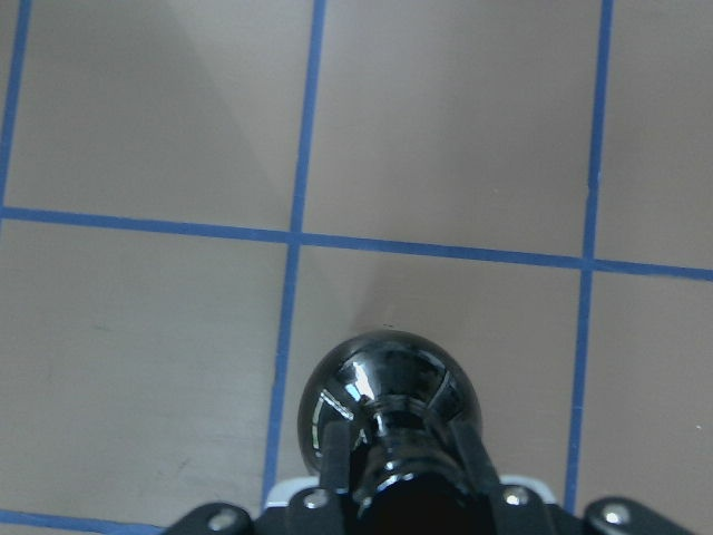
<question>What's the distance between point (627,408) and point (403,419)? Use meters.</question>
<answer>approximately 0.347 m</answer>
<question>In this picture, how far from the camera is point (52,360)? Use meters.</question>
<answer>approximately 0.411 m</answer>
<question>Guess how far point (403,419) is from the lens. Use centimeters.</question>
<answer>approximately 15.3 cm</answer>
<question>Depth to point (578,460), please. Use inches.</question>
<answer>approximately 16.5 in</answer>
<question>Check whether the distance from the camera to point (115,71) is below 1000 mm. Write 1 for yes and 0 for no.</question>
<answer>1</answer>
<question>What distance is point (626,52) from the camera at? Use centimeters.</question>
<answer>approximately 43.5 cm</answer>
